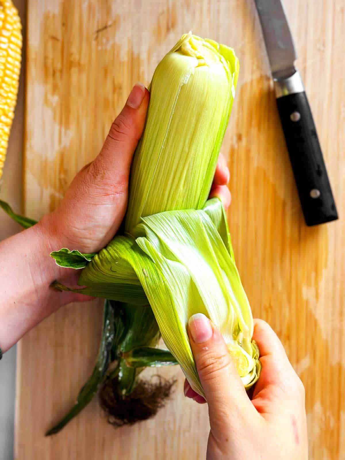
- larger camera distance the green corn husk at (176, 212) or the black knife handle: the black knife handle
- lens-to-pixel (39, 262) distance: 380 mm
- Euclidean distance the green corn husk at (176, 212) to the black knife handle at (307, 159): 136 mm
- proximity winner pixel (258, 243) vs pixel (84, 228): pixel (84, 228)
